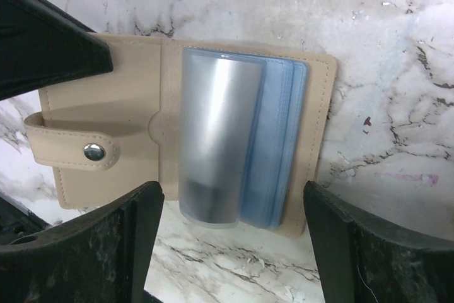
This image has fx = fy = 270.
**Question:** Give me the side offset to the tan bifold card holder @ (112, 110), measured from the fingertips. Measure in m. Round it.
**Answer:** Left by 0.06 m

**Question:** In the direction the gripper is pointing, how far off is the tan bifold card holder? Measure in m. Round it.
**Answer:** Roughly 0.03 m

